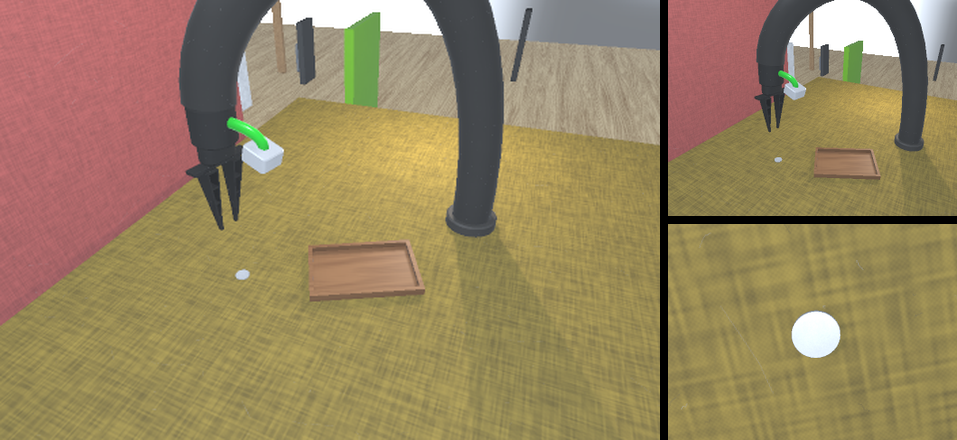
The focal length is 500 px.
camera range to the coin at <815, 334> = 0.233 metres.
estimated depth of the spot at pixel <696, 270> = 0.224 metres.
the spot at pixel <818, 374> range from camera = 0.241 metres.
the coin at <815, 334> distance from the spot at pixel <818, 374> = 0.021 metres.
depth to the spot at pixel <835, 296> = 0.230 metres.
